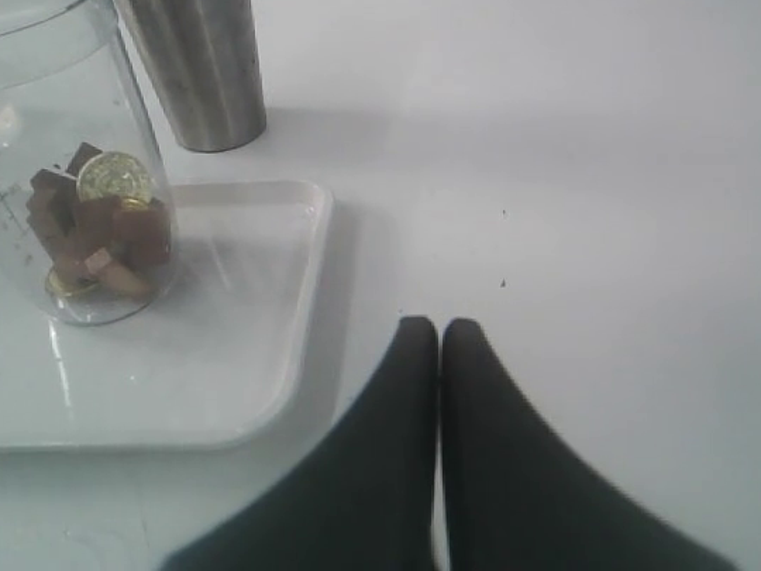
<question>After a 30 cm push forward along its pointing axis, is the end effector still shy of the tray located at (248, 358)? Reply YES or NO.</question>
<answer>NO.</answer>
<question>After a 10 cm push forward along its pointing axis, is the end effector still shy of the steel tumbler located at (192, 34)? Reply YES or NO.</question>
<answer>YES.</answer>
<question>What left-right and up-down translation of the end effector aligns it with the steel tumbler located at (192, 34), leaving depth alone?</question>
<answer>13.9 cm to the left, 2.2 cm up.</answer>
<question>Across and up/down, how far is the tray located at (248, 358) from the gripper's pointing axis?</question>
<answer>8.4 cm to the left, 10.8 cm down.</answer>
